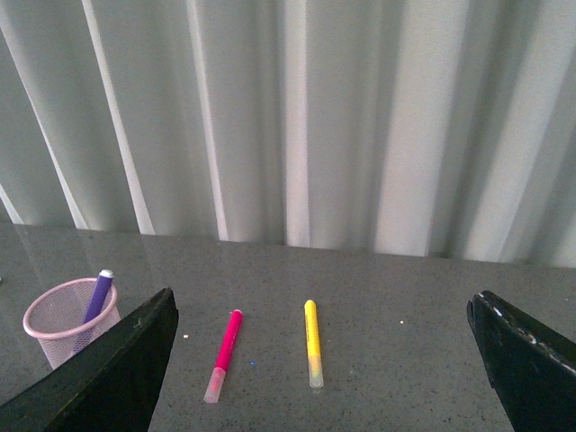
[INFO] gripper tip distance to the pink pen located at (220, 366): 36 centimetres
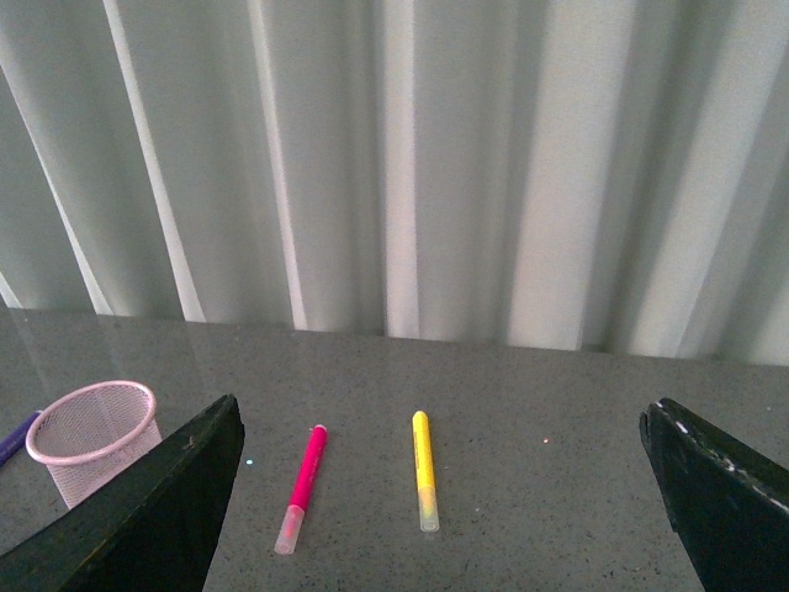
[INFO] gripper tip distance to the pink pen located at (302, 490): 37 centimetres
